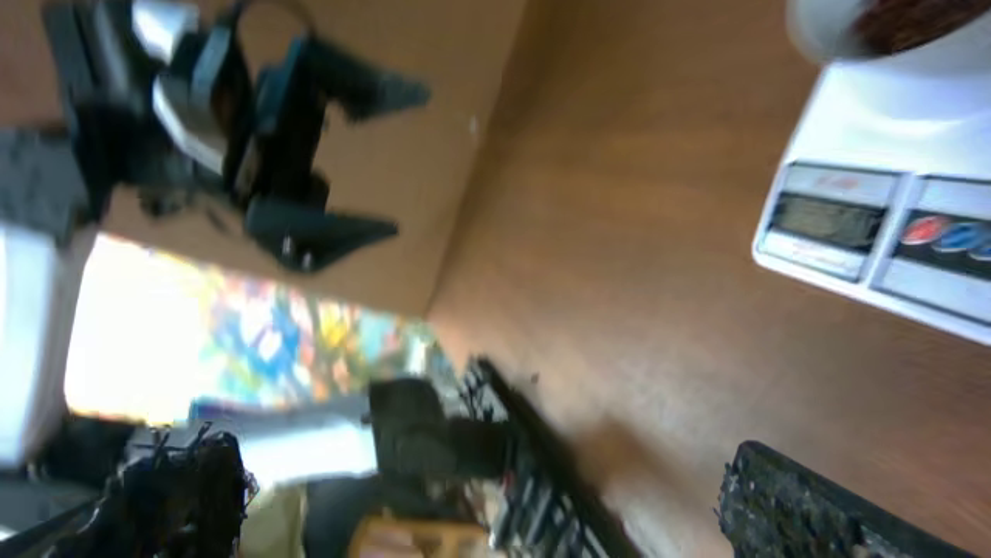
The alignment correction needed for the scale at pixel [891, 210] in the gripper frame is nineteen centimetres right and zero centimetres up.
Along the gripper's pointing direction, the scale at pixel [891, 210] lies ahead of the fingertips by sixteen centimetres.
